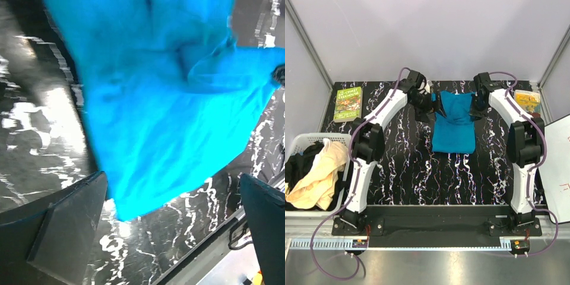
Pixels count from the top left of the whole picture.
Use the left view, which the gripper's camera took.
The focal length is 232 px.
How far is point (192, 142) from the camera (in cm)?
26.0
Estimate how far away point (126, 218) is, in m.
0.246
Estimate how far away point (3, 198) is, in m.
0.191
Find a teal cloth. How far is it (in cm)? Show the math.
Position in the image: (163, 107)
Endpoints: (85, 110), (272, 47)
Span in pixels = sqrt((272 - 85)^2 + (110 - 47)^2) = 197 px
Actual span: about 17.1 cm
Distance = focal length * actual span / span in pixels = 232 * 17.1 / 197 = 20.1 cm
